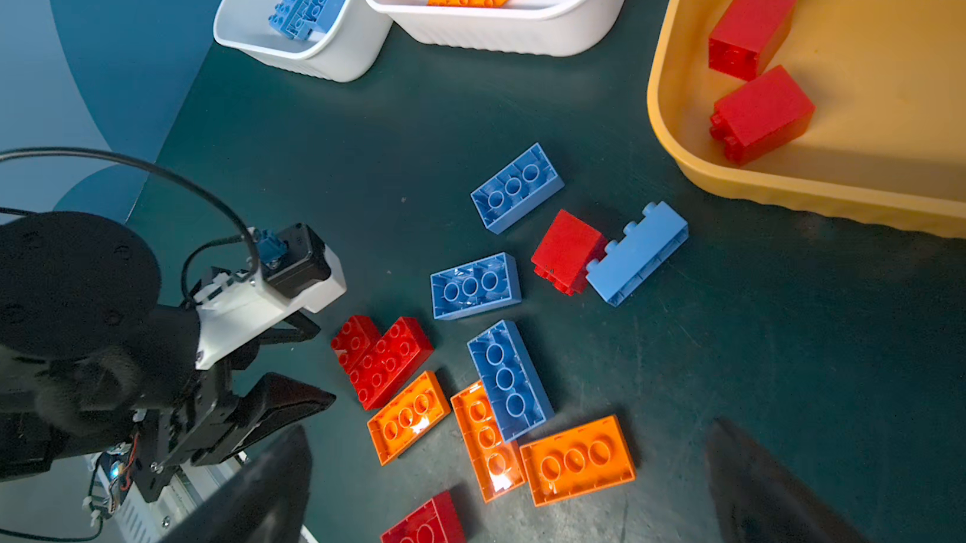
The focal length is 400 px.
Is the red lego near (572, 243) over 70 mm wide? (yes/no)
No
Would the blue brick near (655, 236) have to shift to the right or to the left to be centred horizontally in the shot?
Left
If the small red plastic brick near (753, 28) were picked up and set down at the yellow container near (922, 49), which way would it have moved across the image: left or right?
Right
Relative to the photo, should the red lego near (572, 243) be pushed down or up so it arrives at the small red plastic brick near (753, 28)?
Up
Answer right or left: where is the yellow container near (922, 49) relative to the red lego near (572, 243) in the photo?
Right
To put the red lego near (572, 243) at the yellow container near (922, 49), which way in the frame must it move? Answer with up or down.
Up
To bring the blue brick near (655, 236) over to the yellow container near (922, 49), does the robot need to move it down or up in the image?
Up
